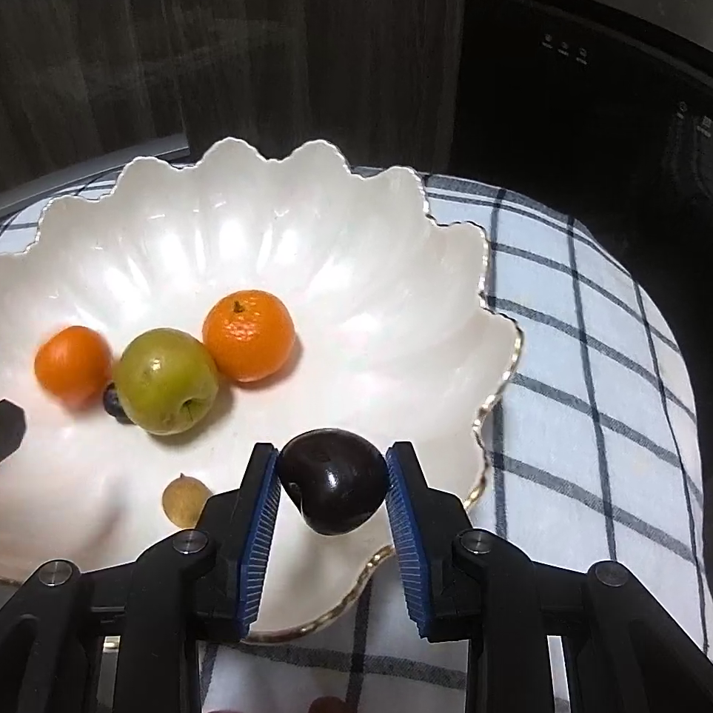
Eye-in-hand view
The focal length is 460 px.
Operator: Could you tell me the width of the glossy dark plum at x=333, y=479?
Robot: ~25 mm.
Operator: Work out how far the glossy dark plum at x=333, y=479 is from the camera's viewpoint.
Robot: ~104 mm.
